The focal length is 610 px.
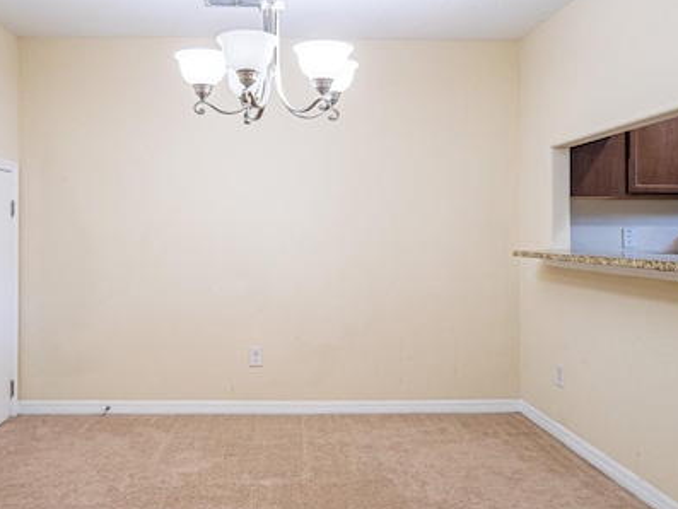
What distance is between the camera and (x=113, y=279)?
150 inches

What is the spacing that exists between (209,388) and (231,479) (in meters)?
1.09

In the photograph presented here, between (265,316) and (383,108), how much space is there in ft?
5.10

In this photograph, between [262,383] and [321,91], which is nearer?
[321,91]

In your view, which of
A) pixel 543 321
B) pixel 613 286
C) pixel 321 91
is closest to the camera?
pixel 321 91

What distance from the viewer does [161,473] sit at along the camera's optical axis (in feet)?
9.59

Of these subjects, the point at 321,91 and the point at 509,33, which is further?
the point at 509,33

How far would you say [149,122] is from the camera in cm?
379

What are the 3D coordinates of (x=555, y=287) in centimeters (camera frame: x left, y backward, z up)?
(-124, -362, -19)

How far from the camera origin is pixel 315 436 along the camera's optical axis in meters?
3.51

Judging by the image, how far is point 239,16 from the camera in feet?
11.2

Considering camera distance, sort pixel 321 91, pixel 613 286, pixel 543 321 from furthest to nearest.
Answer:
pixel 543 321
pixel 613 286
pixel 321 91

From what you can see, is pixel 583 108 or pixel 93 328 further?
pixel 93 328

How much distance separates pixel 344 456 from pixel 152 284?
162 centimetres

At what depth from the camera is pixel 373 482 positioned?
9.50 ft

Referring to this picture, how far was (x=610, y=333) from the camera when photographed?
3068 millimetres

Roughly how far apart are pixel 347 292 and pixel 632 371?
5.56ft

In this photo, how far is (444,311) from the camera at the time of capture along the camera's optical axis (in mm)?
4043

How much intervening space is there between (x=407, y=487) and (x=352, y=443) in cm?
61

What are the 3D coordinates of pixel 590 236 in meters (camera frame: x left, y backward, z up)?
(-1.60, -4.05, 0.12)

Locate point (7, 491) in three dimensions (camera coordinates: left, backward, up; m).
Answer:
(1.50, -2.69, -1.07)

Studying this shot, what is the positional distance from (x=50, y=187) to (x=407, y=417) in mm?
2713

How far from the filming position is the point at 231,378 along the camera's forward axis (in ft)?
12.9
